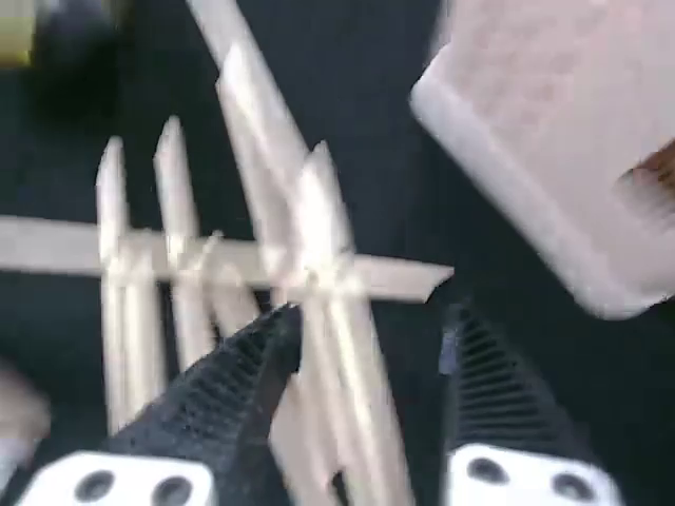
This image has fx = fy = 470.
Find which of the point at (217, 71) and the point at (406, 377) lies farther from the camera. Answer in a sentence.
Of the point at (217, 71) and the point at (406, 377), the one with the larger depth is the point at (217, 71).

Quick one: depth of the point at (232, 273)? [cm] Answer in a sentence.
From where the picture was taken, the point at (232, 273) is about 19.9 centimetres away.

In this picture, how far from the camera is the point at (343, 428)? [cm] Answer in a sentence.
Measured from the camera, the point at (343, 428) is 18.3 centimetres away.

At what distance from the camera does the point at (374, 94) appear? [cm] Tell me briefly.
The point at (374, 94) is at a depth of 21.4 centimetres.

Work out how far the point at (232, 273) is from the point at (567, 322). [cm] Answer in a sentence.
As the crow flies, the point at (232, 273) to the point at (567, 322) is 14.2 centimetres.

How far away does the point at (561, 378) sit from the point where this was shot? [cm] Answer in a sentence.
Looking through the camera, the point at (561, 378) is about 19.4 centimetres away.

Is the gap between the camera and the point at (567, 322) smaller than 50 centimetres? Answer yes or no.
Yes.

How far from the point at (406, 377) is the point at (217, 71)? [cm] Answer in a sentence.
Going straight from the point at (217, 71) to the point at (406, 377) covers 16.1 centimetres.

